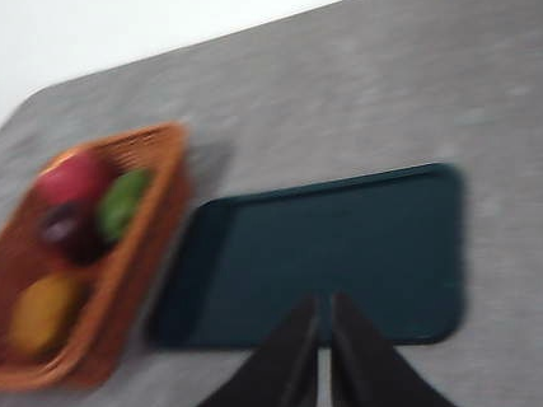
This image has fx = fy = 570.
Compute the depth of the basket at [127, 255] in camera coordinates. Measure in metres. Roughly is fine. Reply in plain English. From the viewpoint of this photo, the basket at [127, 255] is 0.49 metres away.
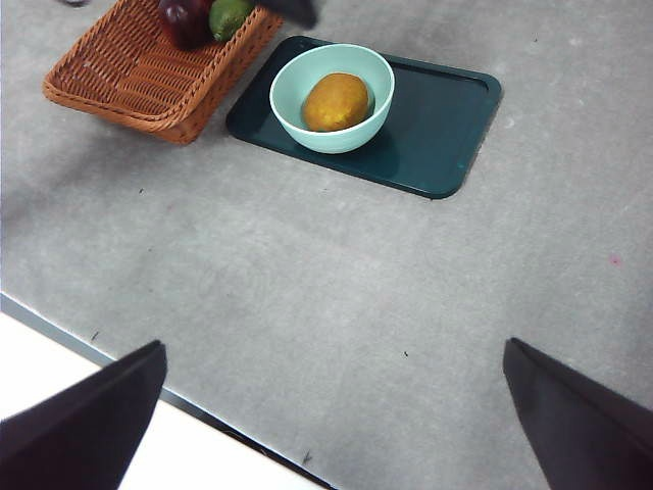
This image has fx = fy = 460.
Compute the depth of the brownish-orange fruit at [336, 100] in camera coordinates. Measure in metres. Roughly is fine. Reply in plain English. From the viewpoint of this photo, the brownish-orange fruit at [336, 100] is 0.44 metres away.
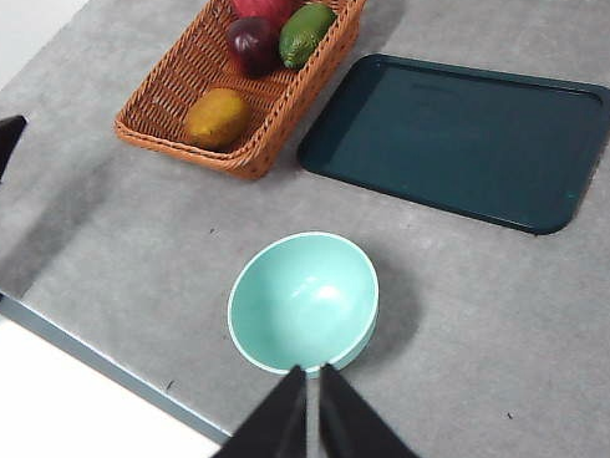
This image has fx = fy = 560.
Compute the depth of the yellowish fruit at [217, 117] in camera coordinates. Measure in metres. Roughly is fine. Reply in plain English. From the viewpoint of this photo, the yellowish fruit at [217, 117] is 0.57 metres away.
